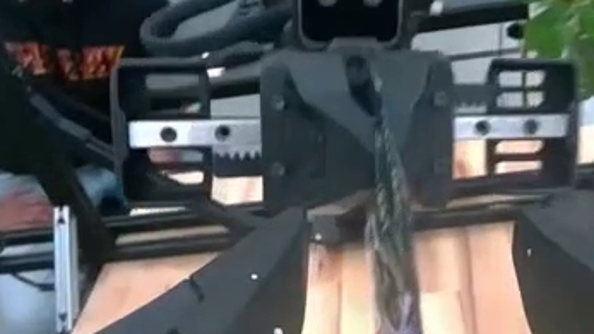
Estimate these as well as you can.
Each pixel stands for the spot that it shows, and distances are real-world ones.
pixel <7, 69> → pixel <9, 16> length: 32.1 cm
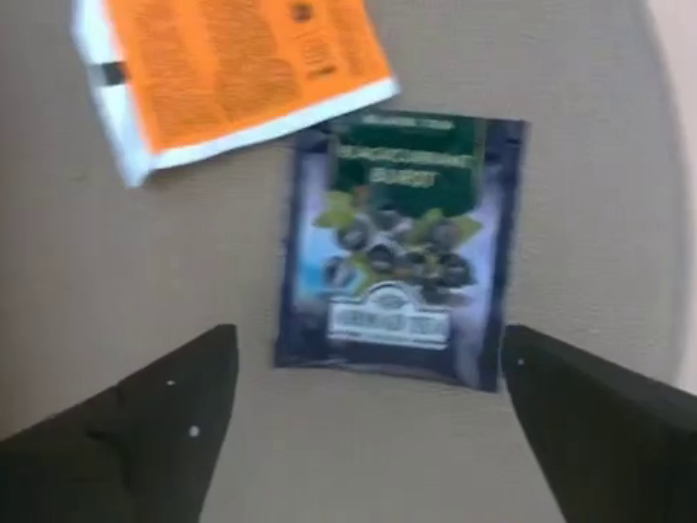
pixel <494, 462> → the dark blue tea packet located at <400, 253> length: 6.6 cm
